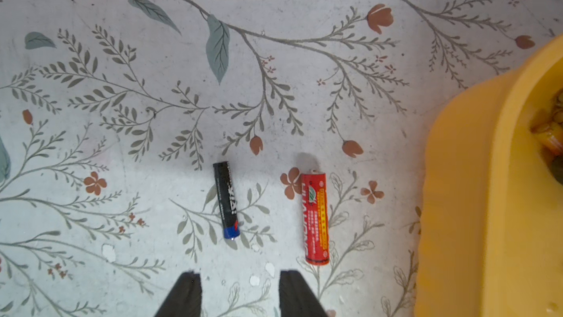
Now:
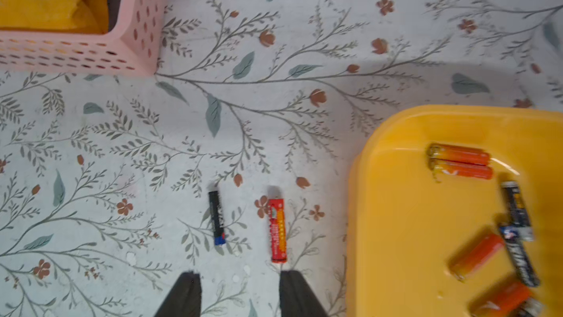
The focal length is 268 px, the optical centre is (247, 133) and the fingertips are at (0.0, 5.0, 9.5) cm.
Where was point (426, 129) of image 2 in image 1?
out of view
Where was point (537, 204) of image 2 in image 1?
out of view
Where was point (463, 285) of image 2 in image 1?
out of view
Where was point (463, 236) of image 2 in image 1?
out of view
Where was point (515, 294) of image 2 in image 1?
out of view
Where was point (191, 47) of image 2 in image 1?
out of view
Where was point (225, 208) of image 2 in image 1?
[238, 186]
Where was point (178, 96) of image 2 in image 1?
[163, 20]
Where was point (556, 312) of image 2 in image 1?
out of view
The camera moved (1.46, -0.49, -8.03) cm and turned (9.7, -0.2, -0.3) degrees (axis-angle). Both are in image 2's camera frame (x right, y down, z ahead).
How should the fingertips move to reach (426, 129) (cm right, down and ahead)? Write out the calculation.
Same point in image 1: out of view, so can't triangulate
Depth by eye: about 20.1 cm
Right of the camera = (x - centre x) * depth / focal length = (426 - 247) * 20.1 / 268 = 13.4 cm
Down from the camera = (y - centre y) * depth / focal length = (129 - 133) * 20.1 / 268 = -0.3 cm
From the fingertips = (right, down, depth) - fingertips = (13.4, -0.3, 20.1) - (0.0, 5.0, 9.5) = (13.4, -5.3, 10.6) cm
Would closing now pinch that exact spot? no
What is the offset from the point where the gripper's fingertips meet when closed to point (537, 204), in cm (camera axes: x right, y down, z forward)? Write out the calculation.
Same point in image 1: out of view, so can't triangulate
Depth by eye: about 20.8 cm
Right of the camera: about 22.7 cm
Down from the camera: about 5.1 cm
From the fingertips = (right, down, depth) - fingertips = (22.7, 5.1, 20.8) - (0.0, 5.0, 9.5) = (22.7, 0.1, 11.3) cm
Would closing now pinch that exact spot? no
